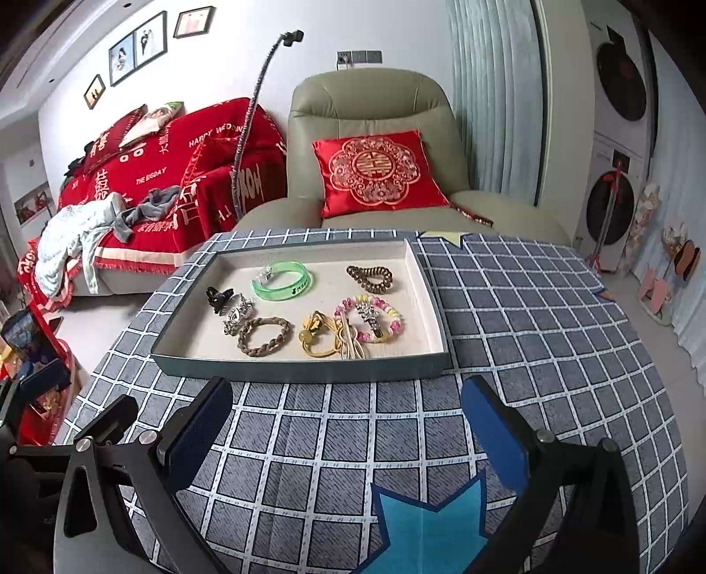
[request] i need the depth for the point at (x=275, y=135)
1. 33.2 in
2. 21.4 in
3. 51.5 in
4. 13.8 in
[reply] 3
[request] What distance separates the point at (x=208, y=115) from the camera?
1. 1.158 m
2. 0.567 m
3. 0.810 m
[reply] 1
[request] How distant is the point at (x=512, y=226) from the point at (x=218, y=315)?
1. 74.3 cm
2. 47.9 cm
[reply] 1
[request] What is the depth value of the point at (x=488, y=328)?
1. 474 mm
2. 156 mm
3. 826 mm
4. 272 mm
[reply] 4
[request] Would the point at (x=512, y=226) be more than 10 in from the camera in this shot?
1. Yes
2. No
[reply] 1
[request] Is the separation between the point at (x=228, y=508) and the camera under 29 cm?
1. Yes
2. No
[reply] 1
